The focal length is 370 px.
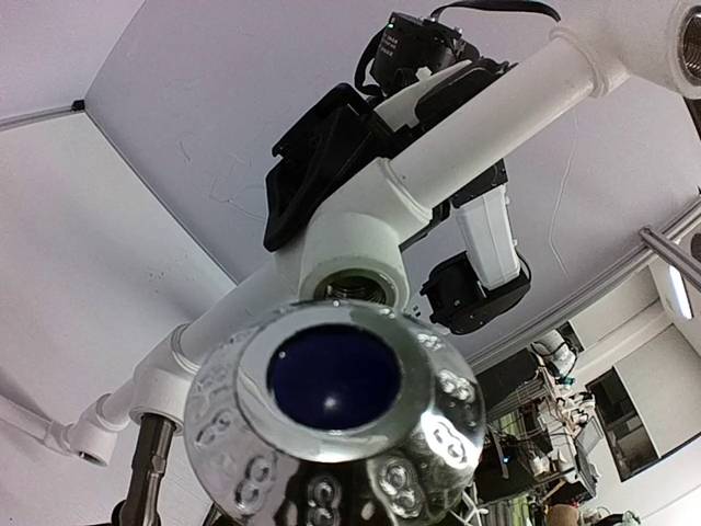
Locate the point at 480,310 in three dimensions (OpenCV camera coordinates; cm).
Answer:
(17.6, 6.9, 44.6)

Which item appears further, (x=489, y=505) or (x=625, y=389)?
(x=625, y=389)

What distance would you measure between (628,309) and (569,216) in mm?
4146

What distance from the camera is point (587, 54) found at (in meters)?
0.109

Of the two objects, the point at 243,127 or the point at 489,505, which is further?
the point at 489,505

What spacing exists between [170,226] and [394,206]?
2.207ft

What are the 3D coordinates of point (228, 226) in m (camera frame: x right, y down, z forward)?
(-0.235, -0.062, 0.754)

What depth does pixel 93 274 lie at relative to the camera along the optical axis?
1.654 feet

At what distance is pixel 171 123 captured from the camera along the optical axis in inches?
26.84

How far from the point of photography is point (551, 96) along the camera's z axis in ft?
0.401

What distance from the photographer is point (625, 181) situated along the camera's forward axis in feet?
1.848

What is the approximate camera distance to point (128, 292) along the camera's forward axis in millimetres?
543

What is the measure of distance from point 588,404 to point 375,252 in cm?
302.1

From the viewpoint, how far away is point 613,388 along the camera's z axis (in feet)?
11.048

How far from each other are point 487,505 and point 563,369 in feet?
4.538

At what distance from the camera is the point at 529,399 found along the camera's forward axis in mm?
2587

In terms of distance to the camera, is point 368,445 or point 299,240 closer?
point 368,445
